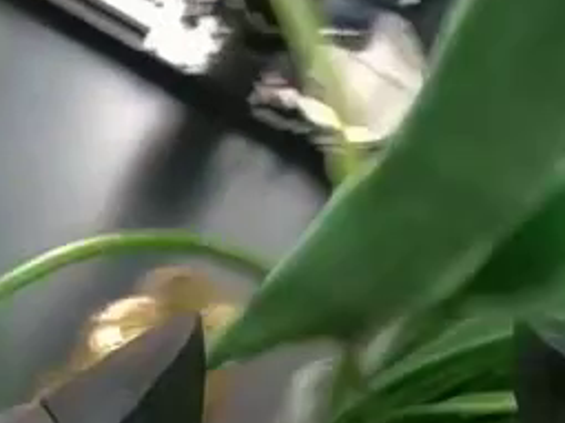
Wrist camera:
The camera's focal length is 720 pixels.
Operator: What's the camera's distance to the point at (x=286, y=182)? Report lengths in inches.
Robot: 25.5
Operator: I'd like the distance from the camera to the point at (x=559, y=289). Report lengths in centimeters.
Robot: 12.4
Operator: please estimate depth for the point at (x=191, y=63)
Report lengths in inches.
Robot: 26.8
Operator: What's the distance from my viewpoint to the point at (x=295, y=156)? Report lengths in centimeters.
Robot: 70.1
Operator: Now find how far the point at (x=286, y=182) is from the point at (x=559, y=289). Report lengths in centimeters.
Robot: 52.7
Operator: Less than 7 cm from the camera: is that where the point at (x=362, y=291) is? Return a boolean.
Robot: false
